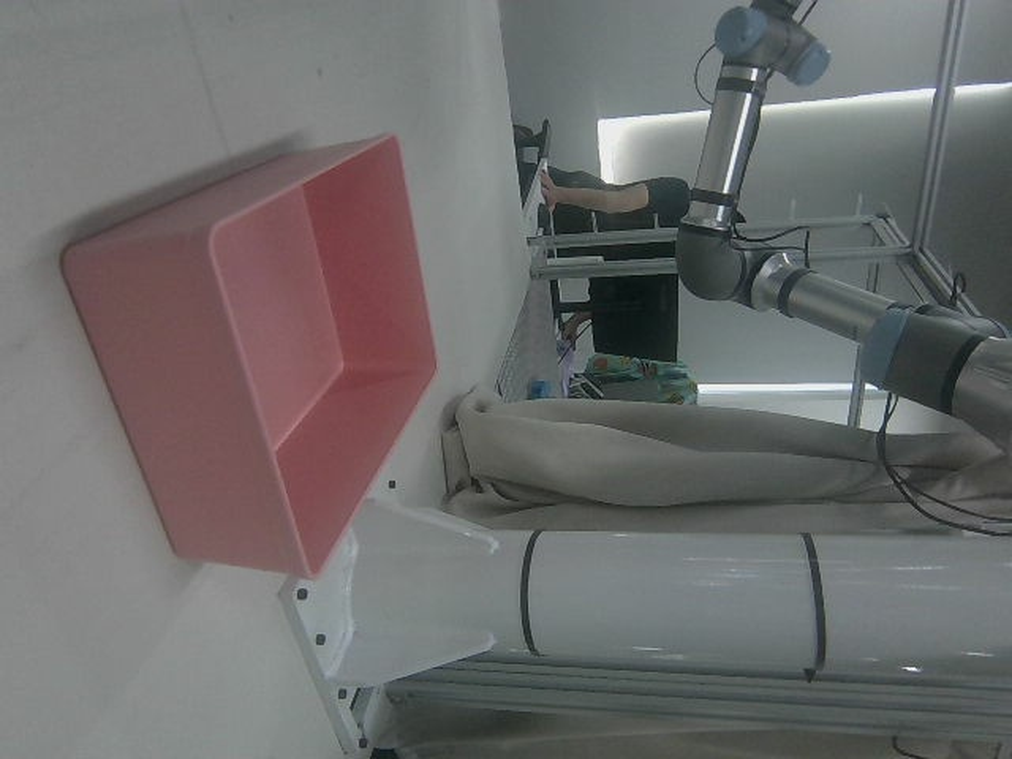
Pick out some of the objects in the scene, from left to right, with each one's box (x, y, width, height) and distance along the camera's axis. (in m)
1. pink plastic box: [63, 136, 372, 441]; 0.608 m
2. white cylindrical post: [289, 503, 723, 182]; 0.715 m
3. metal frame: [387, 656, 625, 86]; 0.764 m
4. metal frame: [528, 215, 383, 65]; 1.920 m
5. metal frame: [912, 0, 54, 251]; 1.540 m

